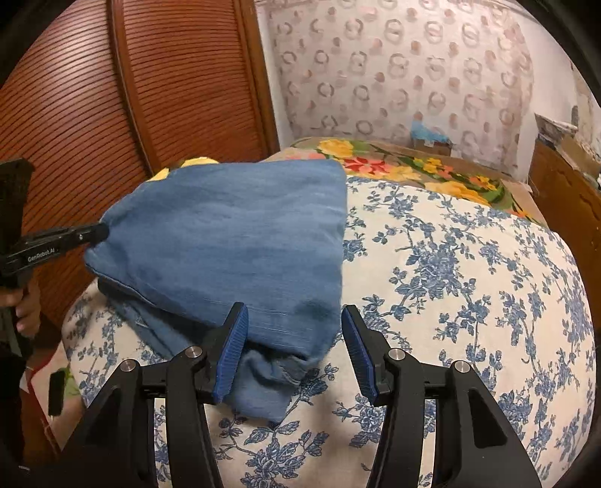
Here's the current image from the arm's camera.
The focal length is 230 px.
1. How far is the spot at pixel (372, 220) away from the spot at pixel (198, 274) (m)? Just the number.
0.203
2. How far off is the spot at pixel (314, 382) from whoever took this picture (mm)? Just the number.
144
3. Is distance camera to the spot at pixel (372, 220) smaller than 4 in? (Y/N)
N
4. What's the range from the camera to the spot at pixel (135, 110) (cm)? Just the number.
56.7
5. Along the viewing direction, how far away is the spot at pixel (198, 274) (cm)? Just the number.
15.8
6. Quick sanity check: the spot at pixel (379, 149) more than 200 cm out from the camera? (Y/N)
N
